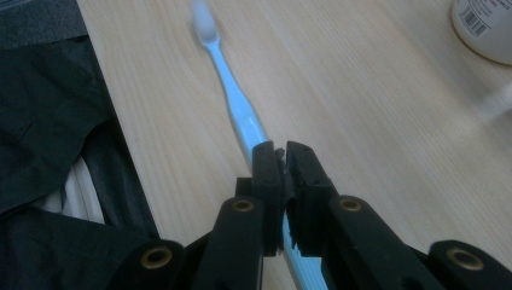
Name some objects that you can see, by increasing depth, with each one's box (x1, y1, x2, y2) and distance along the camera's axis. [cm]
- blue toothbrush: [192, 0, 327, 290]; 14.8 cm
- dark green cloth: [0, 41, 112, 218]; 23.5 cm

